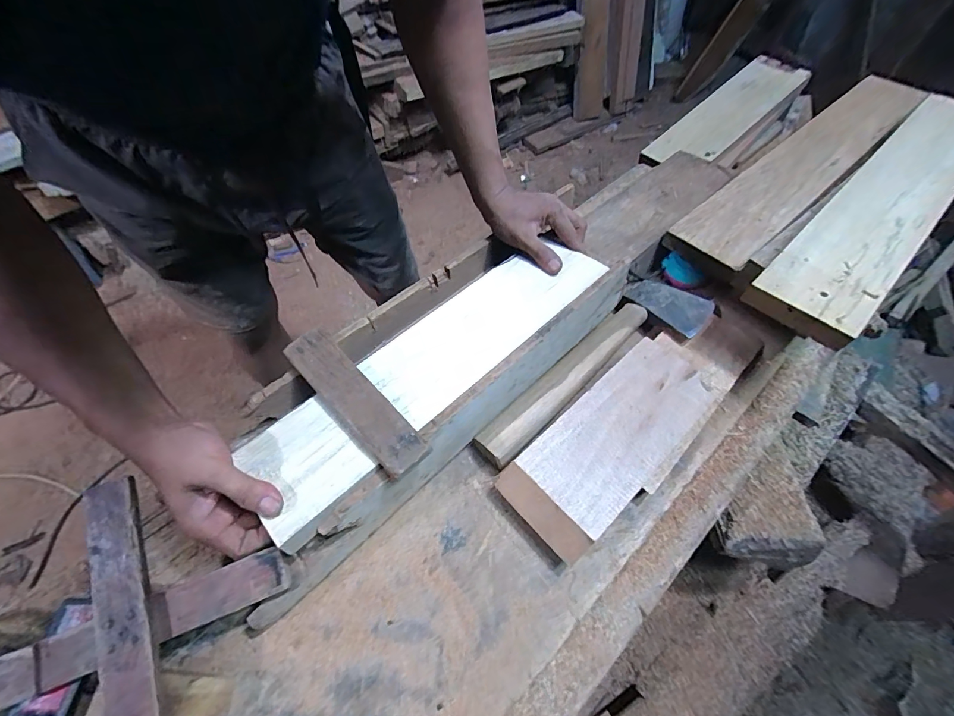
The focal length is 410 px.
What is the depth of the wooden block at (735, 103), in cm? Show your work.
Edges: (652, 164), (778, 62)
Physical span ≈ 29.9 cm
Span in the image = √((778 − 652)² + (164 − 62)²) = 162 px
Distance = focal length × physical span ÷ span in the image = 410 × 29.9 ÷ 162 = 75.7 cm
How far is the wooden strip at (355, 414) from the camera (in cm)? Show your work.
Edges: (297, 338), (412, 466)
Physical span ≈ 16.3 cm
Span in the image = √((412 − 297)² + (466 − 338)²) = 172 px
Distance = focal length × physical span ÷ span in the image = 410 × 16.3 ÷ 172 = 38.9 cm
